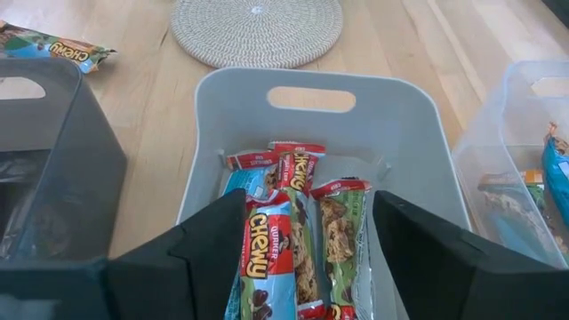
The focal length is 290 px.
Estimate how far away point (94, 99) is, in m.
0.18
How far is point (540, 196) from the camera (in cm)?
20.1
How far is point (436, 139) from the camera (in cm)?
15.7
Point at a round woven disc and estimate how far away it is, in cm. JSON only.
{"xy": [261, 34], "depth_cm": 31.0}
